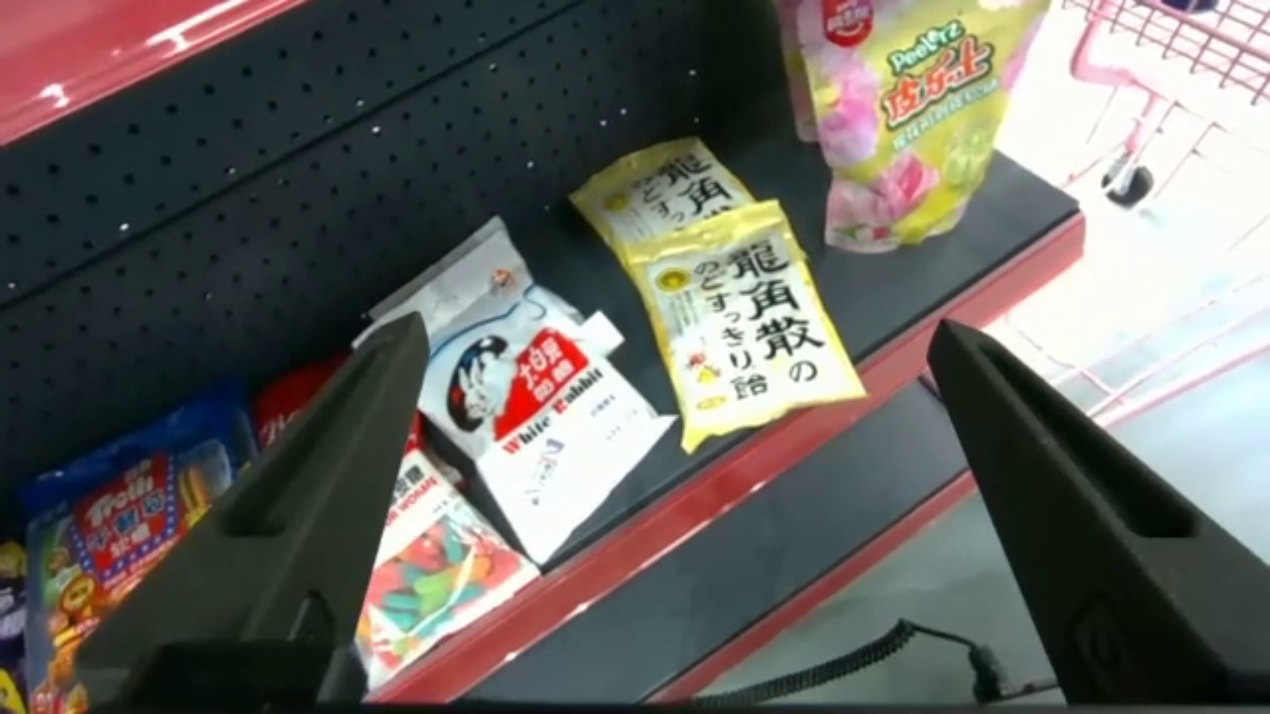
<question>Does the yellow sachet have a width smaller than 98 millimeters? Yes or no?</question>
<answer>no</answer>
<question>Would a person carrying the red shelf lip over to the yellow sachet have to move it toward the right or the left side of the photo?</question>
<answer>right</answer>
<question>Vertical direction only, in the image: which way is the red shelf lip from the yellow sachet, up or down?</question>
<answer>down</answer>
